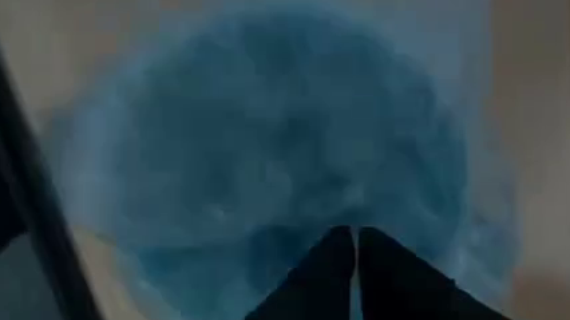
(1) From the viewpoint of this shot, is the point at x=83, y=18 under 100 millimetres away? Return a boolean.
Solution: False
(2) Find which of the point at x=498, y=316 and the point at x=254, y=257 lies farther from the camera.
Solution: The point at x=254, y=257
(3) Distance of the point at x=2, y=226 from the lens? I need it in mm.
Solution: 212 millimetres
